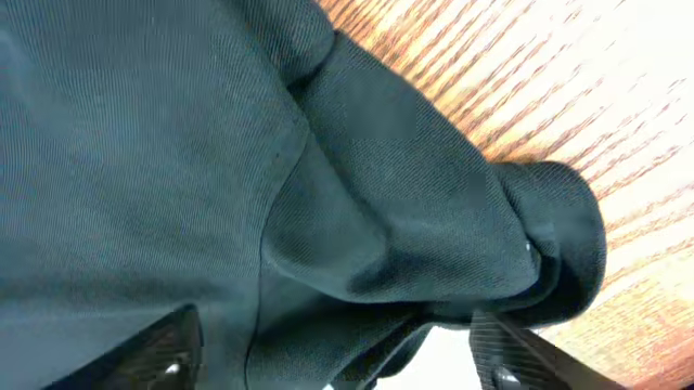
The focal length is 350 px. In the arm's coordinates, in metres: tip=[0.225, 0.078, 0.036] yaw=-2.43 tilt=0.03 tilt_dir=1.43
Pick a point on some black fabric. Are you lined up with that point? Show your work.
Black fabric: pixel (412, 217)
Where the gripper would land: (346, 245)
Gap right in the image ~ 0.023 m
Gap up in the image ~ 0.010 m
Image right, in the arm's axes = (cos(yaw), sin(yaw)) = (cos(-2.43), sin(-2.43)) = (-0.757, -0.653)
Image up, in the arm's axes = (-sin(yaw), cos(yaw)) = (0.653, -0.757)
Move = gap right * image right + gap up * image up = 0.023 * (-0.757, -0.653) + 0.010 * (0.653, -0.757) = (-0.011, -0.023) m
New position = tip + move = (0.225, 0.078) + (-0.011, -0.023) = (0.214, 0.055) m
Distance to move = sqrt((-0.011)**2 + (-0.023)**2) = 0.025 m
Lined up (within 0.02 m)? 0.025 >= 0.02, so no
